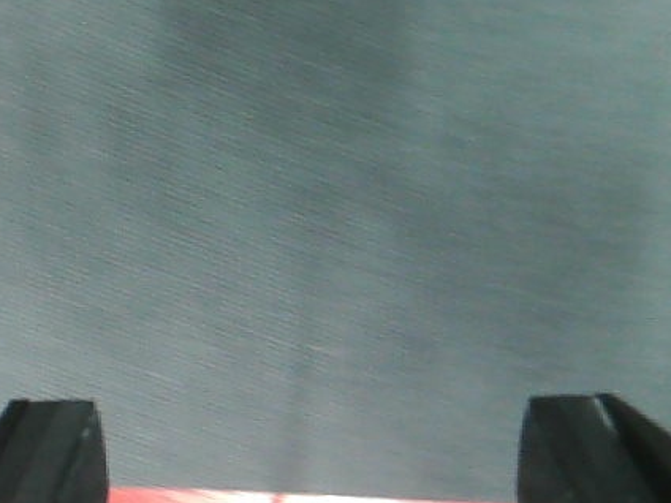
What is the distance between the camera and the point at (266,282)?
Somewhere near 7.6 inches.

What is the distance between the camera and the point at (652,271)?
Somewhere near 7.7 inches.

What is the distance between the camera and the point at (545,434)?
Somewhere near 4.7 inches.

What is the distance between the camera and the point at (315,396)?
Somewhere near 7.9 inches.

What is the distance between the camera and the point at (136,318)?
Somewhere near 7.7 inches.

